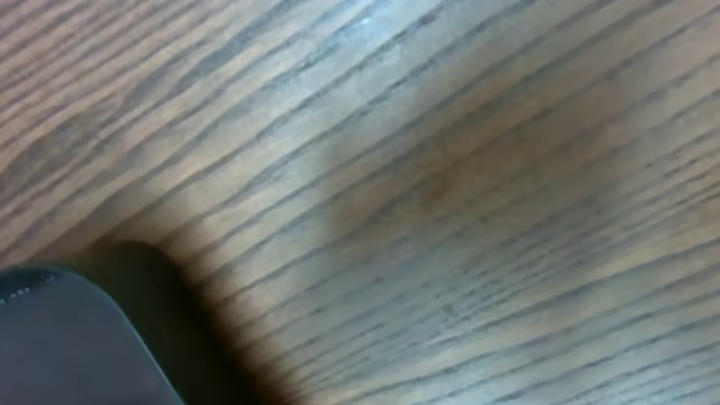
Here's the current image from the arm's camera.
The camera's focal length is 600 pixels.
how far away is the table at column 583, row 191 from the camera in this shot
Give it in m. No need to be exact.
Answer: I'd say 0.18 m.
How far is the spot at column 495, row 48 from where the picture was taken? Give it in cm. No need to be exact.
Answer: It's about 17 cm away.
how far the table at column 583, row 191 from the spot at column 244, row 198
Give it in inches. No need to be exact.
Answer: That's roughly 4 in.
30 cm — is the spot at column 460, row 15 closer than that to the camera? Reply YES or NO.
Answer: YES
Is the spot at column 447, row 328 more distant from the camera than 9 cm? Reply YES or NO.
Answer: YES
